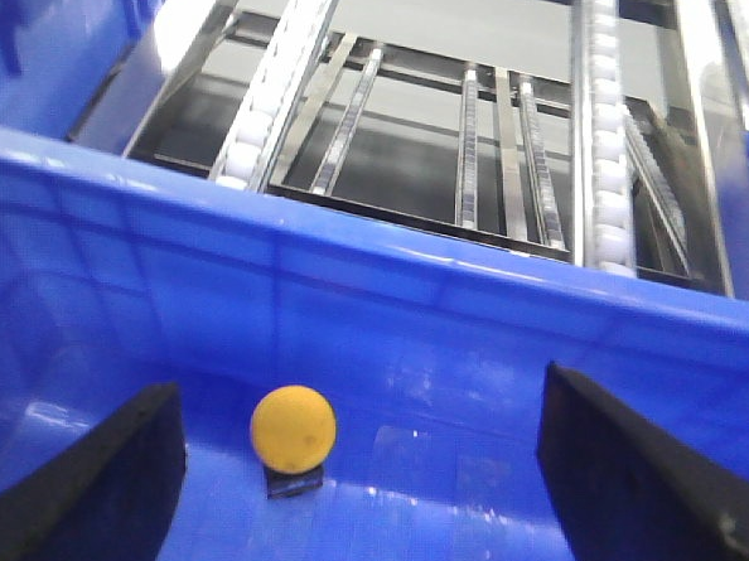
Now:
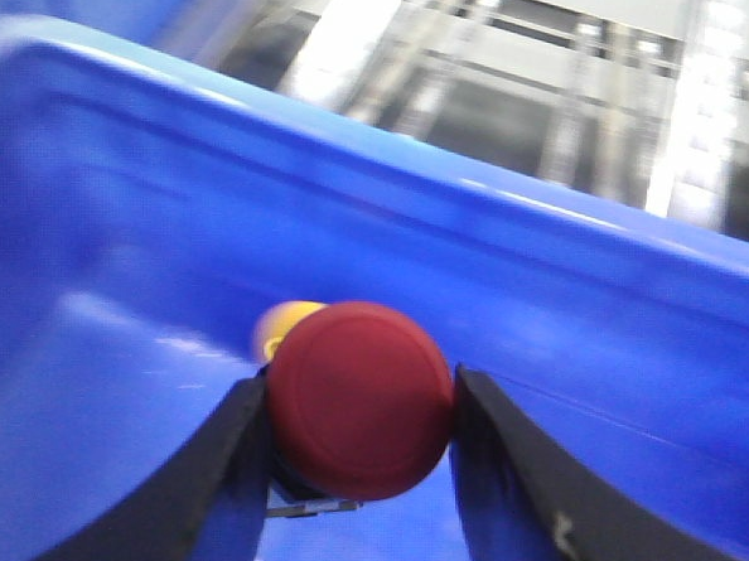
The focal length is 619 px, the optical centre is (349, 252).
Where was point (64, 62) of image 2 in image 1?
[9, 173]
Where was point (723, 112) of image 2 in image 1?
[618, 153]
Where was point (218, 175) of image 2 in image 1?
[180, 270]
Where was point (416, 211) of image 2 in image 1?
[389, 288]
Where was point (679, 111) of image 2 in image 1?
[580, 154]
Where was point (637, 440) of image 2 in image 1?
hidden
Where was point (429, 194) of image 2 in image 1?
[403, 273]
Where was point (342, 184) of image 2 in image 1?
[314, 270]
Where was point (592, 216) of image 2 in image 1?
[556, 280]
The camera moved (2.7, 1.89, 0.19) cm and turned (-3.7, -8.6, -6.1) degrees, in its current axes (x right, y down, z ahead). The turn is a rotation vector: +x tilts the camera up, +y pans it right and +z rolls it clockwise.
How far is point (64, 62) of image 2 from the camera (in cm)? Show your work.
In image 1: (9, 173)
Lens distortion: small
Corrected for the turn = (9, 173) rotated by (3.7, 8.6, 6.1) degrees = (130, 109)
Shift in x = 130 - 64 = 66 px
Pixels from centre = 130 - 349 = -219 px
Depth = (focal length * move right - pixels from centre * move ahead) / shift = (619 * 2.7 - (-219) * 0.19) / 66 = (1671.3 - (-41.61)) / 66 = 1712.91 / 66 = 26.0 cm
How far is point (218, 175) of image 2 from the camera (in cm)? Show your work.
In image 1: (180, 270)
Lens distortion: small
Corrected for the turn = (180, 270) rotated by (3.7, 8.6, 6.1) degrees = (278, 217)
Shift in x = 278 - 218 = 60 px
Pixels from centre = 278 - 349 = -71 px
Depth = (focal length * move right - pixels from centre * move ahead) / shift = (619 * 2.7 - (-71) * 0.19) / 60 = (1671.3 - (-13.49)) / 60 = 1684.79 / 60 = 28.1 cm
